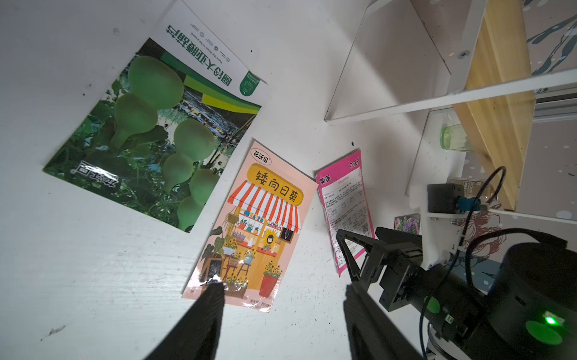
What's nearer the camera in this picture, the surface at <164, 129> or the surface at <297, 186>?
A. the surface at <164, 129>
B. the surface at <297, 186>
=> A.
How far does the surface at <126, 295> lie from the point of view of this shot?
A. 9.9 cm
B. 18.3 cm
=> B.
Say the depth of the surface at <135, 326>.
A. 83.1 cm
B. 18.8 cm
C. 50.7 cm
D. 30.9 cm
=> B.
